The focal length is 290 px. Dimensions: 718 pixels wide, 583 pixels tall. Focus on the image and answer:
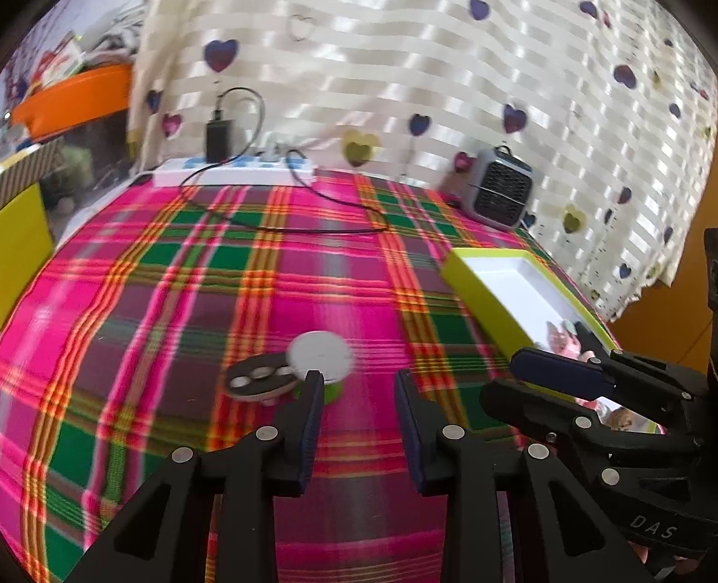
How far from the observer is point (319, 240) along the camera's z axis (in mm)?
295

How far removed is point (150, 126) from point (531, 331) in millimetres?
625

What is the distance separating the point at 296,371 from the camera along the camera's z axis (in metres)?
0.14

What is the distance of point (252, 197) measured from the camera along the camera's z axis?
348mm

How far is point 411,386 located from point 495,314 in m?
0.16

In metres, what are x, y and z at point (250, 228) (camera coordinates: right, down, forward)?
(-0.116, -0.068, 0.286)

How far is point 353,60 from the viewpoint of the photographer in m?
0.35

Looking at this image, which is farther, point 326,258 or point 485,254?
point 485,254

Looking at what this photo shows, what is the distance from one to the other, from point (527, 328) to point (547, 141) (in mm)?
441

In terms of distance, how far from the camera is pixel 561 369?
0.12 meters

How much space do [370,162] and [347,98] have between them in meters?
0.13

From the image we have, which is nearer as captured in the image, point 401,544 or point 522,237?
point 401,544

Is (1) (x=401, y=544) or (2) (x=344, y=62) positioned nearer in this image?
(1) (x=401, y=544)

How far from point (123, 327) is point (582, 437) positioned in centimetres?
26.9

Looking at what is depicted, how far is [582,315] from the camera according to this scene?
0.26 meters

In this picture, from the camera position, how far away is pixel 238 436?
13.0cm

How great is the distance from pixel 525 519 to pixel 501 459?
0.02 m

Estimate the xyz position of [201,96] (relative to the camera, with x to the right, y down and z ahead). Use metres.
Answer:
(-0.270, -0.343, 0.354)

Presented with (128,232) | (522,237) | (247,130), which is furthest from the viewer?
(522,237)

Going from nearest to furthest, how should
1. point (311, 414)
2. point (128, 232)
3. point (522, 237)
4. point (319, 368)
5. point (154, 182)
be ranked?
point (311, 414) → point (319, 368) → point (128, 232) → point (154, 182) → point (522, 237)

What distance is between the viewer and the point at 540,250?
46.2 cm

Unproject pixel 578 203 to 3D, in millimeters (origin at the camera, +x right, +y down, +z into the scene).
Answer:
(530, -222, 517)

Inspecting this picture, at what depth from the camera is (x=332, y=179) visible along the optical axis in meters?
0.46
